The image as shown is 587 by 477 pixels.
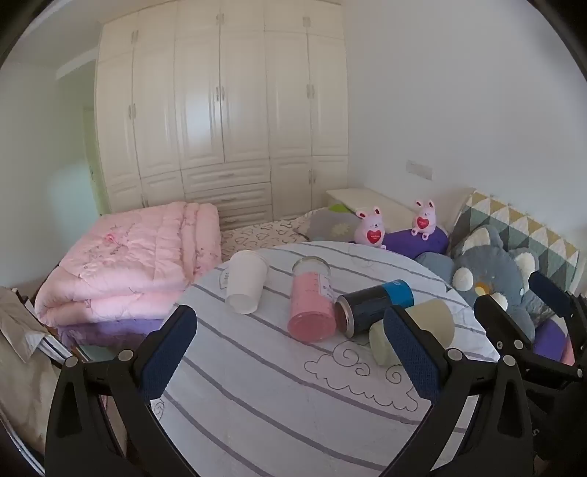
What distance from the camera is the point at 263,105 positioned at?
169.8cm

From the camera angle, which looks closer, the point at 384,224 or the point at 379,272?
the point at 379,272

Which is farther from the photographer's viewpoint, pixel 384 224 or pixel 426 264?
pixel 384 224

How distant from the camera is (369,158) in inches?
70.50

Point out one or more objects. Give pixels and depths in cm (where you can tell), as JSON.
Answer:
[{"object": "white paper cup", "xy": [244, 280], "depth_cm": 35.2}, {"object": "striped cloth", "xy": [256, 385], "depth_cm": 23.9}, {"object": "blue band", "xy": [400, 293]}, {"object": "grey plush toy", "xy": [492, 278]}, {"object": "pale beige cup", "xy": [421, 326]}, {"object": "white wardrobe", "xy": [219, 109], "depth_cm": 161.4}]

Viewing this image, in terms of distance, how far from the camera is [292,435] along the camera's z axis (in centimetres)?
17.7

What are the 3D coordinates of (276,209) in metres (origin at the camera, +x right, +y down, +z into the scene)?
(-0.117, -0.309, 2.154)

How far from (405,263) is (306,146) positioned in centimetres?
177.8

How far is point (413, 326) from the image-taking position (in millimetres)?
82

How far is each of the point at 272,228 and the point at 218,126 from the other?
1.003m

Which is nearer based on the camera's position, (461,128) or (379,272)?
(379,272)

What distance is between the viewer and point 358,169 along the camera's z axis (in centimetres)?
199.4

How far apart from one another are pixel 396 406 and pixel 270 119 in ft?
6.707

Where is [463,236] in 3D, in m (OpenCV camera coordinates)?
(0.780, -0.023, 0.791)

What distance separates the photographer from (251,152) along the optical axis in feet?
6.108

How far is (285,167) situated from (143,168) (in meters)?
1.308

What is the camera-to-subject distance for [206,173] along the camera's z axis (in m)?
1.821

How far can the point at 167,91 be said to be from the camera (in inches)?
54.59
